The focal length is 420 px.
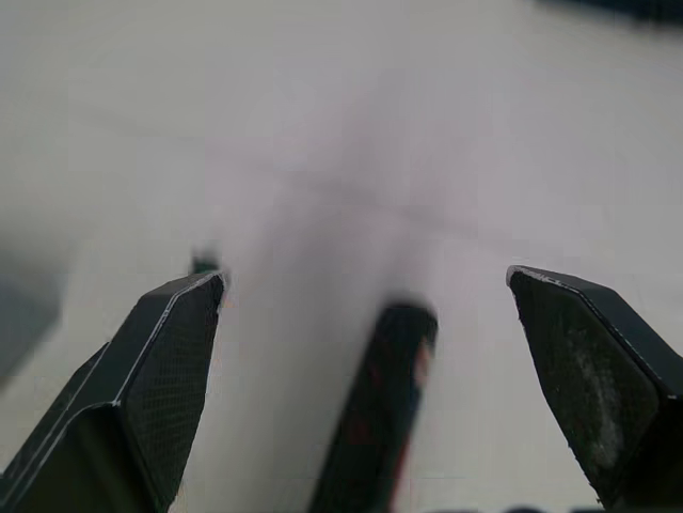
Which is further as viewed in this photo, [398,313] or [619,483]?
[398,313]

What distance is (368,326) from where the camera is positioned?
9.54 inches

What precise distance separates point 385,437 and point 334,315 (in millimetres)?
72

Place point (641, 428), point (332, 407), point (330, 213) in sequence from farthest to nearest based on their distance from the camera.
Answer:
1. point (330, 213)
2. point (332, 407)
3. point (641, 428)

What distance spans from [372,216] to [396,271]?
0.146 ft

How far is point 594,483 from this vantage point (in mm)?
70

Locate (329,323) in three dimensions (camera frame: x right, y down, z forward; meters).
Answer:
(-0.010, 0.040, 0.246)

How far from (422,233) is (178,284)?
206 mm

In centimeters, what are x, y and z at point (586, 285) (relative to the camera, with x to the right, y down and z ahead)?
(4.4, 0.6, 7.7)

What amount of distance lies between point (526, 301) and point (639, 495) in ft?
0.14

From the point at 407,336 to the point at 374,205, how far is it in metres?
0.10

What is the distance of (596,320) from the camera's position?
0.07m

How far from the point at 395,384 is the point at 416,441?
3.0cm

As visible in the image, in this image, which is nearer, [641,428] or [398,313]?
[641,428]

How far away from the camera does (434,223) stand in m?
0.28

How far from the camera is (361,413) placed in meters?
0.22

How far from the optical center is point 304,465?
20.8 centimetres

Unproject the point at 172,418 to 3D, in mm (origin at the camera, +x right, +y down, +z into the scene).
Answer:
(-29, 28, 70)

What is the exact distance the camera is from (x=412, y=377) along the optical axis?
22.1cm

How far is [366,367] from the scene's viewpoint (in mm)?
229

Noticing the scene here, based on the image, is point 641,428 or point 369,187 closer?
point 641,428

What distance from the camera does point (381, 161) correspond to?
0.30m

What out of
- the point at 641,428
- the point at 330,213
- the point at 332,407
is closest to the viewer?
the point at 641,428
